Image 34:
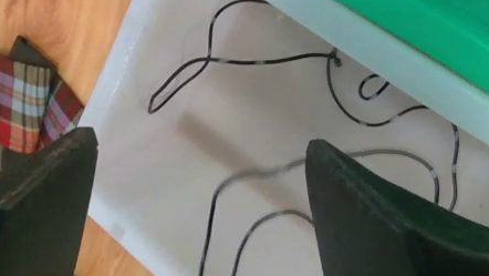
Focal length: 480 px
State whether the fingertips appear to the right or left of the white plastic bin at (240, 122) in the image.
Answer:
Left.
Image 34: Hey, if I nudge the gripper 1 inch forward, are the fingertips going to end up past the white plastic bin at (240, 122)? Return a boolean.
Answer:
False
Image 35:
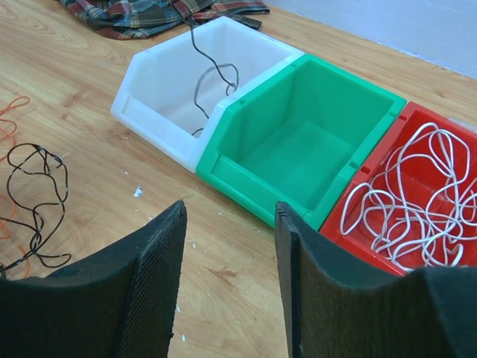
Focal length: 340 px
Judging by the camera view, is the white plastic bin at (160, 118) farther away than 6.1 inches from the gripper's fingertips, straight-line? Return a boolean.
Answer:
True
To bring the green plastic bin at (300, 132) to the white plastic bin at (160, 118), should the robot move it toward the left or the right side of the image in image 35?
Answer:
Left.
